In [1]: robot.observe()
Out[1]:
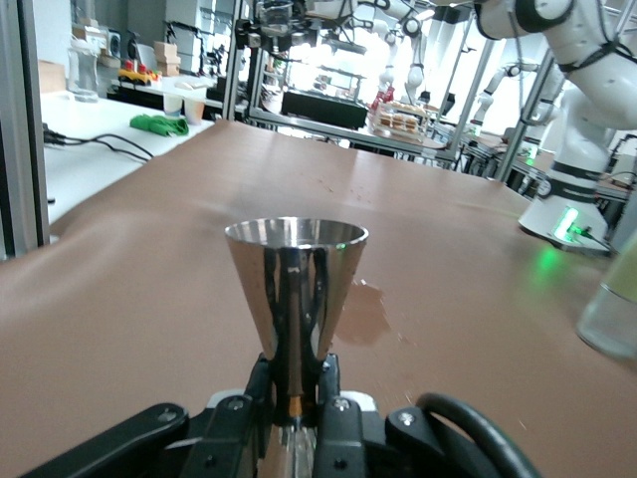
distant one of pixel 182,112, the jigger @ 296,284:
Pixel 182,112.
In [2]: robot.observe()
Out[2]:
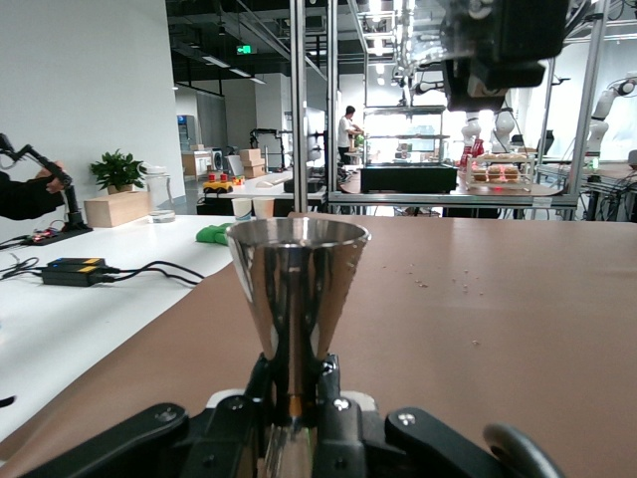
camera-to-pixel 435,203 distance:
190.2 cm.
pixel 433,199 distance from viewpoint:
189.7 cm.
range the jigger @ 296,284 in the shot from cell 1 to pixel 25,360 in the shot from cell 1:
31.3 cm.
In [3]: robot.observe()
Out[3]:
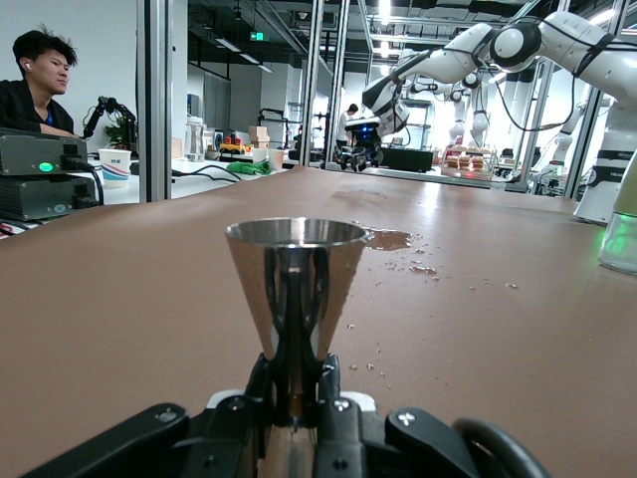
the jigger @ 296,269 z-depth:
11.0 cm.
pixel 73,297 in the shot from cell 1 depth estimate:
39.5 cm.
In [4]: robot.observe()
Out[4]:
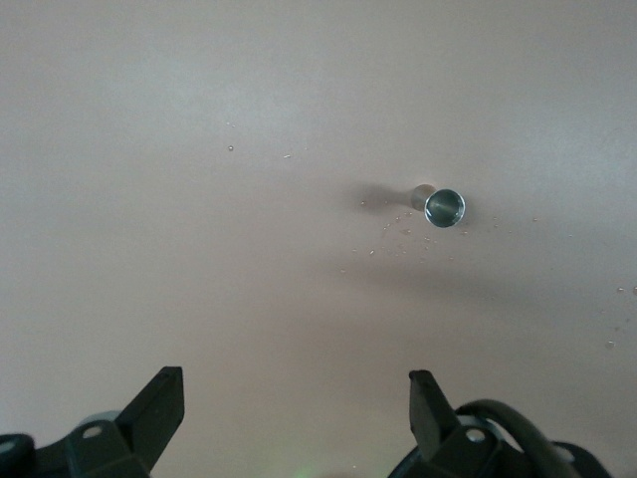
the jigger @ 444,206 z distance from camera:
47.4 cm.
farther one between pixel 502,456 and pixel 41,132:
Pixel 41,132.
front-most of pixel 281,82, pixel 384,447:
Pixel 281,82.
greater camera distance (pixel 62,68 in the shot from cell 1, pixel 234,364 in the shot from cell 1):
Pixel 62,68 in the shot from cell 1.
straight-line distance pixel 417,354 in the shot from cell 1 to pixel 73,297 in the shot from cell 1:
37.6 cm.
